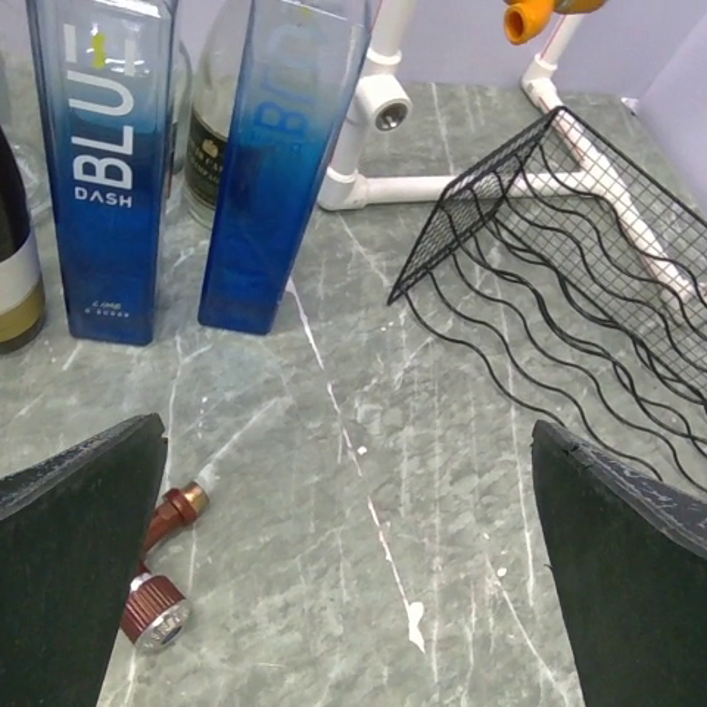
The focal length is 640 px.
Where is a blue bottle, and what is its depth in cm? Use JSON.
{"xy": [102, 43], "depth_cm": 27.8}
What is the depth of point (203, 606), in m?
0.41
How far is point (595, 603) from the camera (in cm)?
10.6
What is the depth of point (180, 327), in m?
0.51
